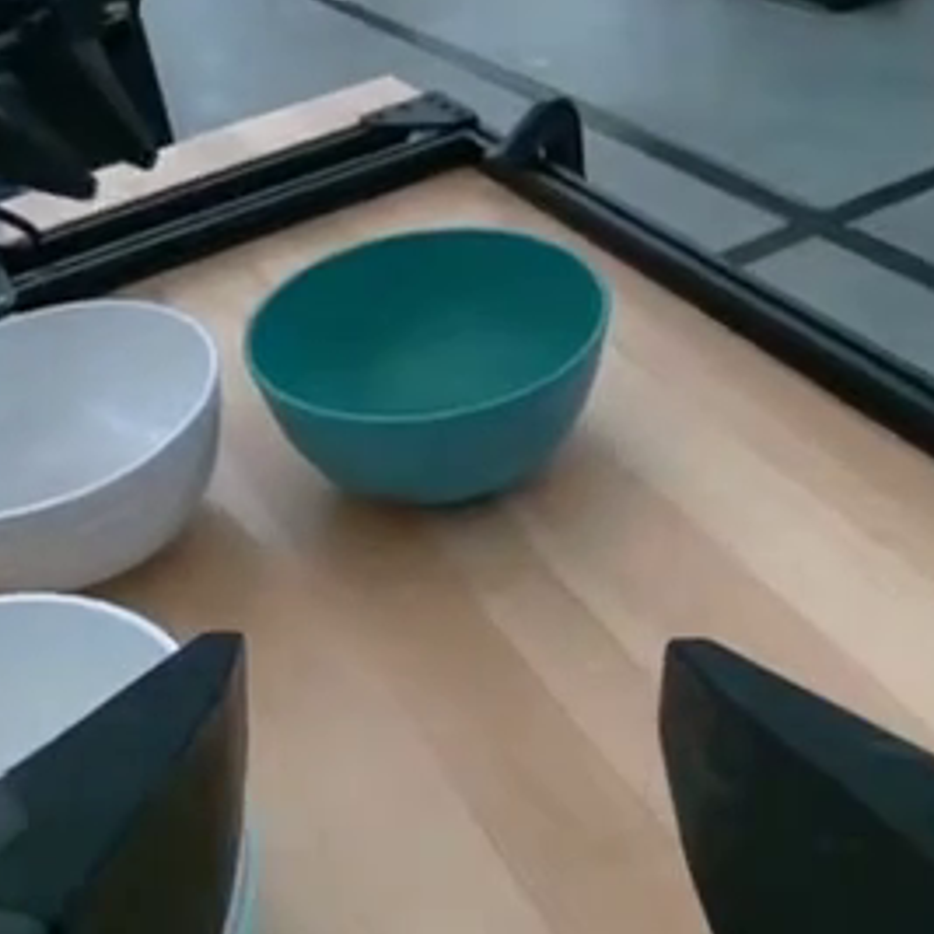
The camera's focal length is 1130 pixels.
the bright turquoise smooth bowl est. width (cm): 14.4
